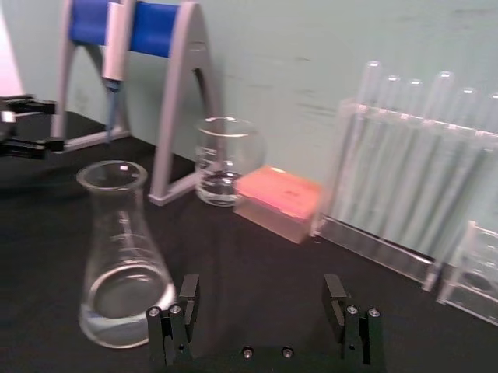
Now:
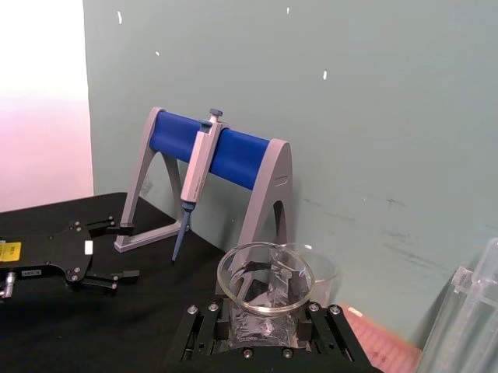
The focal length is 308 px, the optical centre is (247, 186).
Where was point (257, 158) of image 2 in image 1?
[172, 25]
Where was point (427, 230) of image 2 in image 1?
[329, 81]
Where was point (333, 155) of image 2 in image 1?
[248, 25]
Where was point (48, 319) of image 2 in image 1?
out of view
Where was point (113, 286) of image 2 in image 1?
[39, 147]
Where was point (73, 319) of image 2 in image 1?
[11, 200]
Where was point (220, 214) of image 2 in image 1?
[156, 112]
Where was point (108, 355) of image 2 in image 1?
[49, 220]
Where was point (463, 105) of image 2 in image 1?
out of view
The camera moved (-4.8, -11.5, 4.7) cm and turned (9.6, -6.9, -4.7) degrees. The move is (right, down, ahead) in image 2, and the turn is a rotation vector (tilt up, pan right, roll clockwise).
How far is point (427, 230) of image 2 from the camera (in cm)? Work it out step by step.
Same point in image 1: (329, 81)
Lens distortion: small
With the camera's turn undone = (329, 81) rotated by (-9.6, 6.9, 4.7) degrees = (372, 141)
Parallax in y = 141 - 230 = -89 px
Pixels from centre = 141 - 186 = -45 px
Depth = (focal length * move down - pixels from centre * move ahead) / parallax = (308 * (-11.5) - (-45) * 4.7) / (-89) = (-3542 - (-211.5)) / (-89) = -3330.5 / (-89) = 37.4 cm
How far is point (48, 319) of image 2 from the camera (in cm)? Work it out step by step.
Same point in image 1: out of view, so can't triangulate
Depth ~ 41.4 cm
